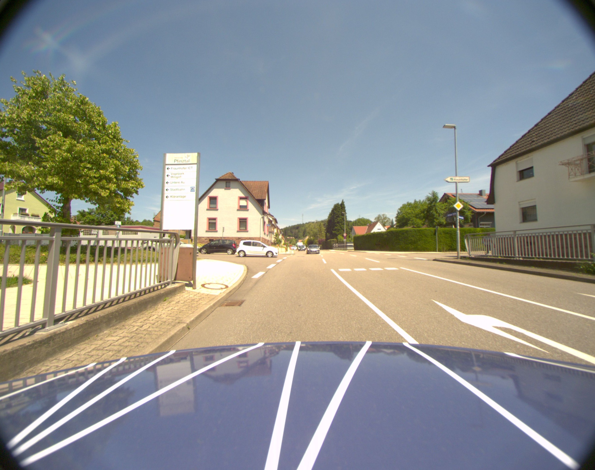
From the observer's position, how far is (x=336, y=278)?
875 centimetres

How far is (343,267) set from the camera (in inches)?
473

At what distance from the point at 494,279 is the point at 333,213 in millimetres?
58028

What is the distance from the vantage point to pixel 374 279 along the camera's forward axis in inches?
328

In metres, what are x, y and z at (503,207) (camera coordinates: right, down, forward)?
(14.85, -2.13, 15.17)

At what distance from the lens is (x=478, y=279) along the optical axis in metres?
8.03

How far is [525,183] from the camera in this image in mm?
13764

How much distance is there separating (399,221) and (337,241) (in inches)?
1086

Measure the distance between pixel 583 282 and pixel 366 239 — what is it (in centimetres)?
2616

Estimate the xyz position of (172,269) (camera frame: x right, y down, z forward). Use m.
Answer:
(-3.07, 0.80, 5.10)

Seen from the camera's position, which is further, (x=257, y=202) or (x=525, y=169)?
(x=257, y=202)

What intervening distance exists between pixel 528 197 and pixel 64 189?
81.5 feet

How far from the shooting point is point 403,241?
86.7ft

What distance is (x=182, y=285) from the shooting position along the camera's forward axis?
5.40 metres

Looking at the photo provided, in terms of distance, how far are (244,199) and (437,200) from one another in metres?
25.8

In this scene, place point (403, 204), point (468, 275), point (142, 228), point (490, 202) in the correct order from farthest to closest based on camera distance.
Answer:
point (403, 204), point (142, 228), point (490, 202), point (468, 275)

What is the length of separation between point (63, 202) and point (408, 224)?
76054mm

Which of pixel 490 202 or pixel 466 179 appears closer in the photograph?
pixel 466 179

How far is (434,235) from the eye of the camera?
84.0ft

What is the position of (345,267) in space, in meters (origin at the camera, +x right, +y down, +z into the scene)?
(2.80, 1.78, 12.42)

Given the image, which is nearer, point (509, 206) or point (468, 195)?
point (509, 206)

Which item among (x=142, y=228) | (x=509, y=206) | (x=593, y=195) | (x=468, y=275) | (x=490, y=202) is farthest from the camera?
(x=142, y=228)

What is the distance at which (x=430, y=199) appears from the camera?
2859 cm
